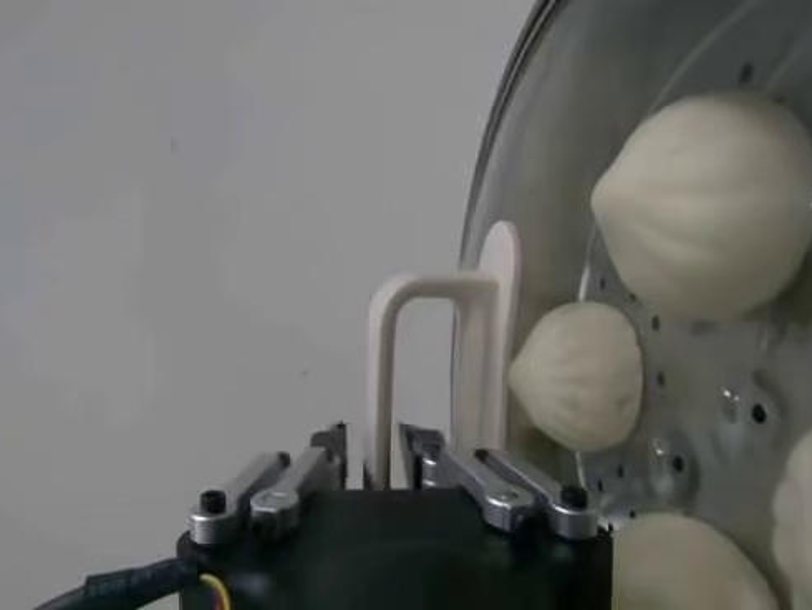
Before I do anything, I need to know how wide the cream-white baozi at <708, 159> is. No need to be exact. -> 7 cm
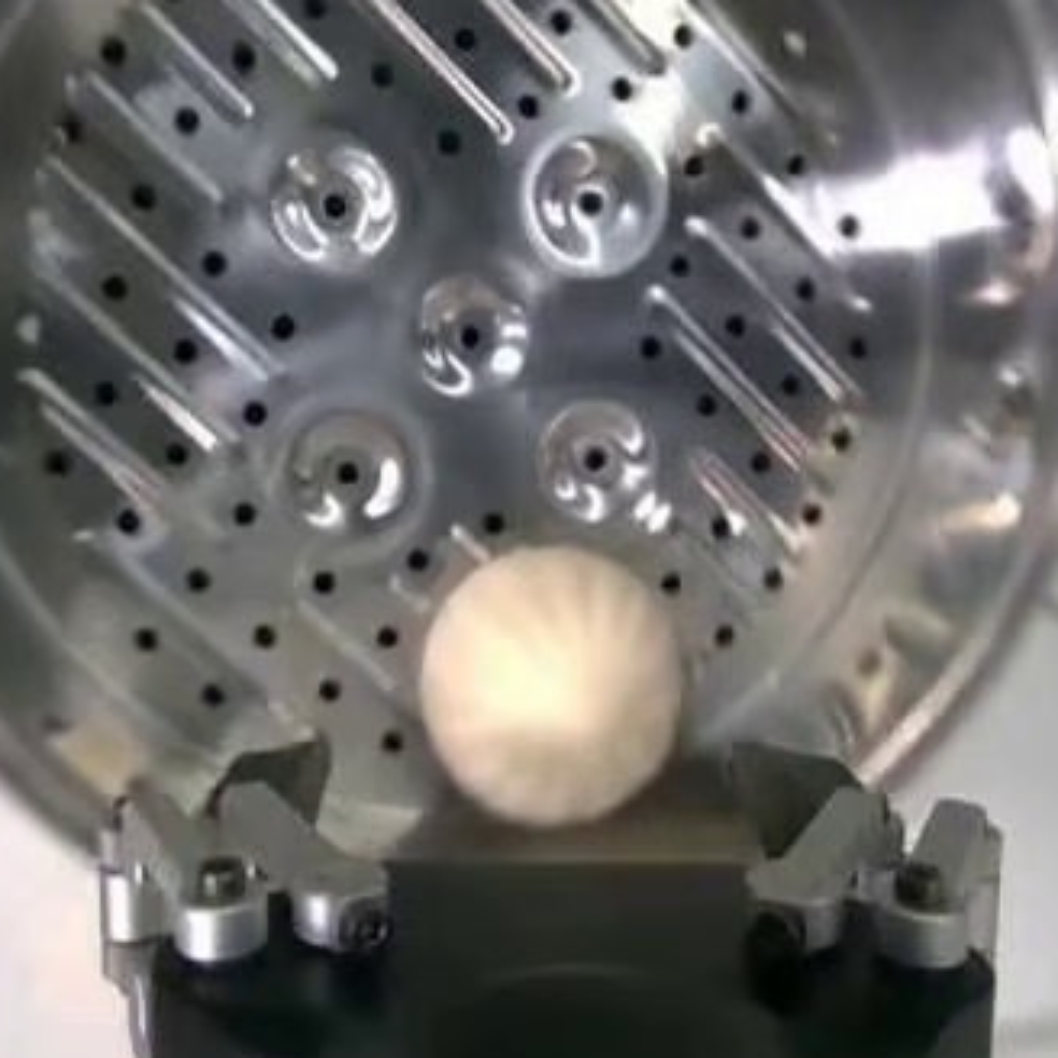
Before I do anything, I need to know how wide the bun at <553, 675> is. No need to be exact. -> 7 cm
